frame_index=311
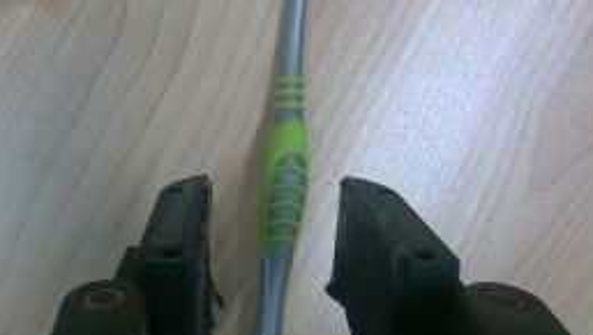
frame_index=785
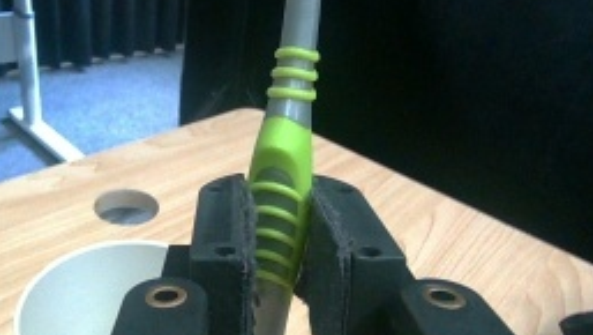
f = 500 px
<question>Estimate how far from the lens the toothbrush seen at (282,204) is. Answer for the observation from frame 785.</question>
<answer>It's about 99 mm away.</answer>
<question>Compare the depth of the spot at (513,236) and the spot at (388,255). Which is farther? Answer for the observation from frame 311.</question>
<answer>The spot at (513,236).</answer>
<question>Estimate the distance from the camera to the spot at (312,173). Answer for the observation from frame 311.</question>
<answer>About 147 mm from the camera.</answer>
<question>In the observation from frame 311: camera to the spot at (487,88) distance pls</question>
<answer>The spot at (487,88) sits about 153 mm away.</answer>
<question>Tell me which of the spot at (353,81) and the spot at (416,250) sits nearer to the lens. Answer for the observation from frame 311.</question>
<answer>The nearer one is the spot at (416,250).</answer>
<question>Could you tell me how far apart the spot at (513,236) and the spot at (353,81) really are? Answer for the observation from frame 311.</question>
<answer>The distance is about 65 mm.</answer>
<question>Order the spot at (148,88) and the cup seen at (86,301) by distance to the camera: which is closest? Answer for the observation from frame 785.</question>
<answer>It's the cup seen at (86,301).</answer>
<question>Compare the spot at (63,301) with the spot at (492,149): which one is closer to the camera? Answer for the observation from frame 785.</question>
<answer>The spot at (63,301), by the look of it.</answer>
